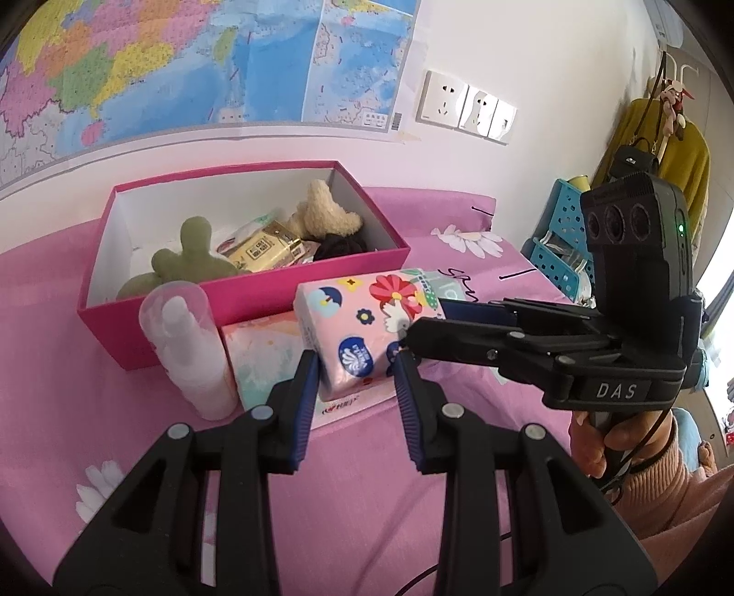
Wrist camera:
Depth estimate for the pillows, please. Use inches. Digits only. not in the image
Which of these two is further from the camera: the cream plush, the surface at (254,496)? cream plush
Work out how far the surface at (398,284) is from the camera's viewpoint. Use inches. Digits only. 5.7
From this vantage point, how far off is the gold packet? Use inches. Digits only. 10.2
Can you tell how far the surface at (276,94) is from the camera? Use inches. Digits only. 10.7
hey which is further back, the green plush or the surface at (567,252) surface at (567,252)
